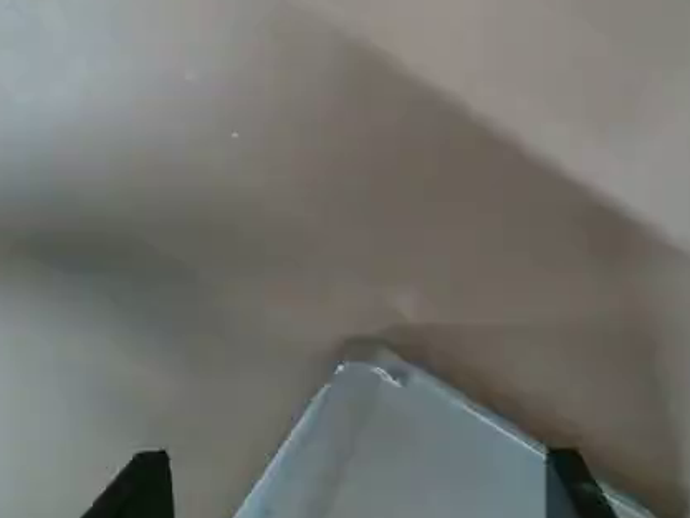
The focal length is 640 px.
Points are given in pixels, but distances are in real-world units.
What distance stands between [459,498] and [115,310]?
0.170 metres

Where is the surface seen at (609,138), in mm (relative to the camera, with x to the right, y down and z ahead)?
(84, -38, 196)

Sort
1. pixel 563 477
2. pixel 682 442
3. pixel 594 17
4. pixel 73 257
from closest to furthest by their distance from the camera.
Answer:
pixel 563 477, pixel 594 17, pixel 682 442, pixel 73 257

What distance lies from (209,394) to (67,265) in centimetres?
8.3

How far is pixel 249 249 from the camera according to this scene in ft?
0.835

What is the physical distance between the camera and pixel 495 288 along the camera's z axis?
0.230 metres

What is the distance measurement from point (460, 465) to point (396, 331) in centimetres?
5.8

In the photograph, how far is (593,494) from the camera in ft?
0.376

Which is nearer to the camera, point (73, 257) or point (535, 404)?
point (535, 404)

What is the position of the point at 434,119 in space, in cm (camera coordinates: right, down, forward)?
(3.0, -4.6, 21.0)

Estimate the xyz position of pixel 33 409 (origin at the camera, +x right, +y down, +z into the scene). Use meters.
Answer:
(-0.153, 0.074, 0.334)

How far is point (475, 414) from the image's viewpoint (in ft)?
0.782

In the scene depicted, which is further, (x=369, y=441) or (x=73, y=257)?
(x=73, y=257)

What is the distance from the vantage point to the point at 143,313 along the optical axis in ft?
0.936

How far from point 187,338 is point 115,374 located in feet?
0.158

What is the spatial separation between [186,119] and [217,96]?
0.016 meters

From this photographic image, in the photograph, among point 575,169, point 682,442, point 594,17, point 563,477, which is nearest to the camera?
point 563,477

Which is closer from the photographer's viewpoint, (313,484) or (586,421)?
(313,484)

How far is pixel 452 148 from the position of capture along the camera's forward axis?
8.37 inches

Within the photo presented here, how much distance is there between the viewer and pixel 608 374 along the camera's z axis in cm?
23.2

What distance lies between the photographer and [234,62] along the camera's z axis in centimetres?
22.3

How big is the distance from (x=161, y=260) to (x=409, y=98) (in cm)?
12.6

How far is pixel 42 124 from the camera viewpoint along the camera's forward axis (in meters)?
0.258
